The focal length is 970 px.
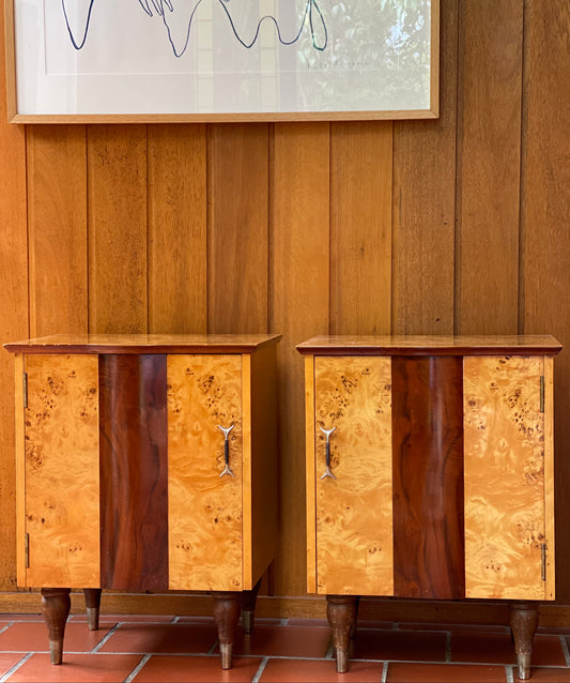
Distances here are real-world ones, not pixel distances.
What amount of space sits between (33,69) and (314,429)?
1299 millimetres

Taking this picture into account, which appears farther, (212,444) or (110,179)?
(110,179)

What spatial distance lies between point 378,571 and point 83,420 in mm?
765

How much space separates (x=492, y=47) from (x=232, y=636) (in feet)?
5.38

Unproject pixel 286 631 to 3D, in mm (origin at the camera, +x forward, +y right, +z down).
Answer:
(2596, 3, 774)

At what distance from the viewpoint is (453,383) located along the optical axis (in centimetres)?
217

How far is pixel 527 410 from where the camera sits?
7.05ft

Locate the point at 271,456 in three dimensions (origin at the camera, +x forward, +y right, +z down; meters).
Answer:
(2.55, -0.04, 0.30)

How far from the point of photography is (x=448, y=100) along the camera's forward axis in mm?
2580

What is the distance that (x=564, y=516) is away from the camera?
2.59 metres

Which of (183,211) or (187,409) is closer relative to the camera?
(187,409)

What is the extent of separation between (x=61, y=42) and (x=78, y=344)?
3.02 feet

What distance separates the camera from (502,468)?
216 centimetres

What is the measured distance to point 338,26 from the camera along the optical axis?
2.57 meters

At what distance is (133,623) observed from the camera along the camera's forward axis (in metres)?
2.66

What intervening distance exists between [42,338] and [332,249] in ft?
2.65

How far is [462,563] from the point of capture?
2182 mm

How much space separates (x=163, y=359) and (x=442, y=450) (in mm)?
671

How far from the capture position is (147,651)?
245 cm

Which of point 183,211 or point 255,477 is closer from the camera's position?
point 255,477

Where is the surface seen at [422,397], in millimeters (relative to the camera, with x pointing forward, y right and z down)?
(2186, 311, 126)
